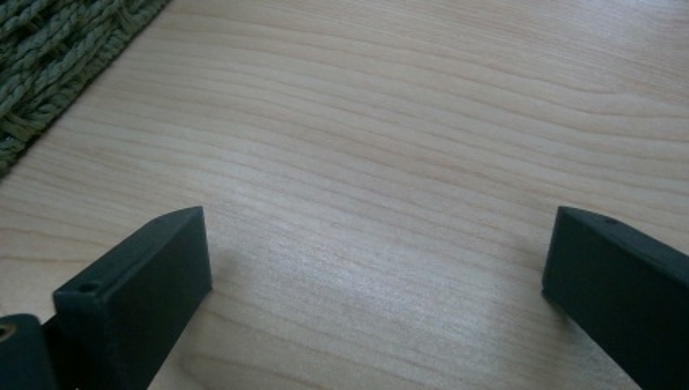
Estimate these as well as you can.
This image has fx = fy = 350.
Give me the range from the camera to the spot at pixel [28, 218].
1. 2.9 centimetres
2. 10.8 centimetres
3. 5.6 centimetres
2.
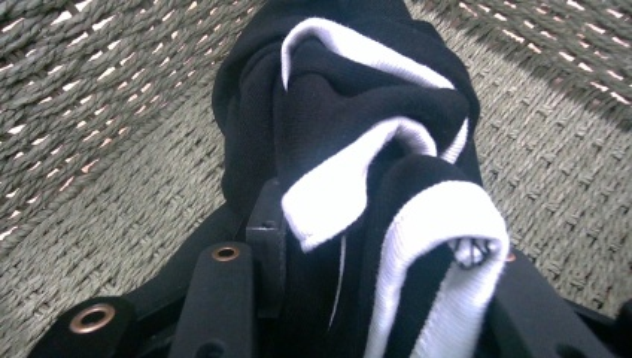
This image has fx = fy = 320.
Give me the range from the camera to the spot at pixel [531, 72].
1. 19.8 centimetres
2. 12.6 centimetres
1.
